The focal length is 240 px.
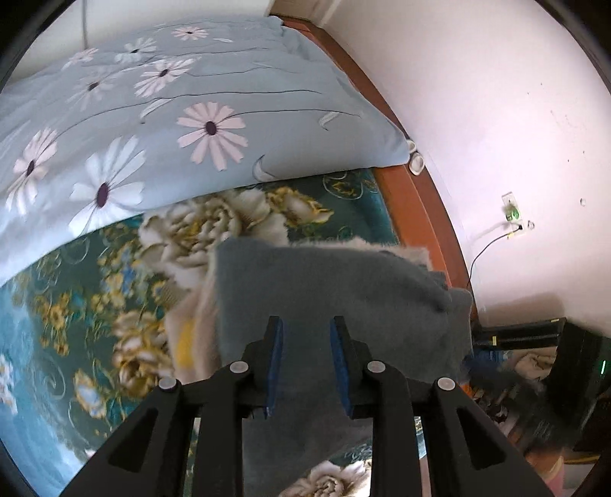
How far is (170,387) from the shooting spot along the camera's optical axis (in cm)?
6.1

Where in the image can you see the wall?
(515, 95)

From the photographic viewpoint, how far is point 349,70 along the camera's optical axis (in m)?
1.586

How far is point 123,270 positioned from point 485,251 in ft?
6.162

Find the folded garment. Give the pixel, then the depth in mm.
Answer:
(328,290), 162 mm

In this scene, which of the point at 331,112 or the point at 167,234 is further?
the point at 331,112

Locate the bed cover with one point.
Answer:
[76, 306]

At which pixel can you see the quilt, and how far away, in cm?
(172, 114), 34.1 cm

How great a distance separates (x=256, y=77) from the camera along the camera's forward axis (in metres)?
0.444

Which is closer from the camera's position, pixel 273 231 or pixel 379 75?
pixel 273 231

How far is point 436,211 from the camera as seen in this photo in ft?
5.037

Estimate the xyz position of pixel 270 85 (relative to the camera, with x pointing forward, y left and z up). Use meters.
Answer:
(0.448, 0.082, 0.428)

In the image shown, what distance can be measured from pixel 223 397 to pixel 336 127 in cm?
54.8

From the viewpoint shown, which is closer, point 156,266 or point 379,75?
point 156,266

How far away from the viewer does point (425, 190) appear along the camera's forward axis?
5.072ft

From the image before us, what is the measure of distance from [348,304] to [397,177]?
1.810 ft

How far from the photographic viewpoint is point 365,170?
1.768 feet

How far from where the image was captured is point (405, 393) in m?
0.065

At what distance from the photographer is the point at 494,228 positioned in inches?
46.45

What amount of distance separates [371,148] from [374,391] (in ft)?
1.862

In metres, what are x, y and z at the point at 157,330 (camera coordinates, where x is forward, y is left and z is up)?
(0.309, 0.234, -0.110)
